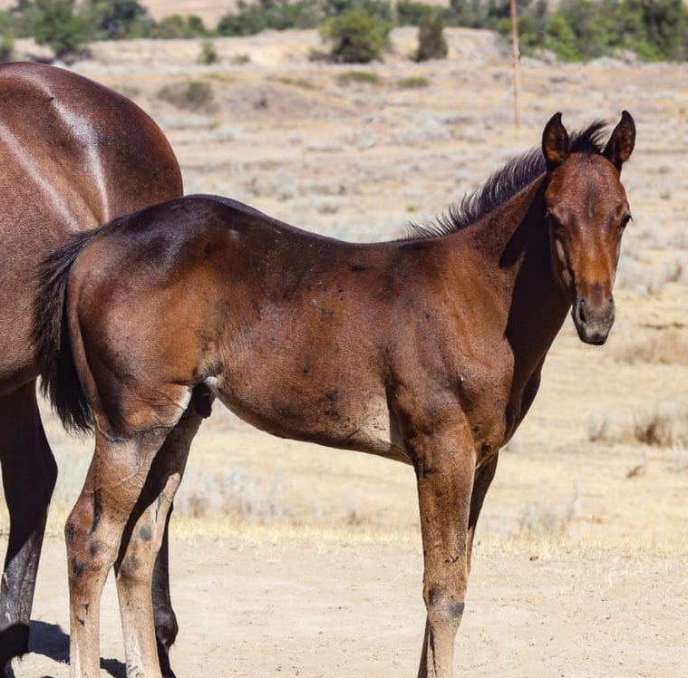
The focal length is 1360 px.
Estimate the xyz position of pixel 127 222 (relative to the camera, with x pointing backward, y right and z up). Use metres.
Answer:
(-5.41, -0.86, 0.46)

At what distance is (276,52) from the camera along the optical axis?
80.1 metres

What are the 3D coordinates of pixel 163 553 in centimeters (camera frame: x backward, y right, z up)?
(-657, -87, -104)

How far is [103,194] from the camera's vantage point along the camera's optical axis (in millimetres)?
6602

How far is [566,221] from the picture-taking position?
4.75 m

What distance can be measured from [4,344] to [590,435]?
9.16 meters

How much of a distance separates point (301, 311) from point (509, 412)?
0.88 metres

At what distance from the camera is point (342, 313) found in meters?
5.19

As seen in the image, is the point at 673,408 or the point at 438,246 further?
the point at 673,408

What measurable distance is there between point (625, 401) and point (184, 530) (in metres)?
7.21

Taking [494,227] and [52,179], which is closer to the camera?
[494,227]

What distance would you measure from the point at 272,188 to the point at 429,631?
27.5m

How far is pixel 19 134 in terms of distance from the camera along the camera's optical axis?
644 centimetres

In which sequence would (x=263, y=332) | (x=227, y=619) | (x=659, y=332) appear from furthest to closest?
(x=659, y=332), (x=227, y=619), (x=263, y=332)

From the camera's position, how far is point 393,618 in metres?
7.51

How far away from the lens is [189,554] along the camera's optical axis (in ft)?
29.6

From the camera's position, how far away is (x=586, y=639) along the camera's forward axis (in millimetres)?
7132

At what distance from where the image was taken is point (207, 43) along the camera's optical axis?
262ft

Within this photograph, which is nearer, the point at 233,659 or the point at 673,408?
the point at 233,659

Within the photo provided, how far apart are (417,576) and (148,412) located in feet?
12.0

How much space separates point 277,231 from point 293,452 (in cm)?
826

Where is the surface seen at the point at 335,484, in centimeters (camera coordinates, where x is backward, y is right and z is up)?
(-1233, -7, -132)

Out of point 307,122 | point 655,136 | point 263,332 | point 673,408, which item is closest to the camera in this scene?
point 263,332
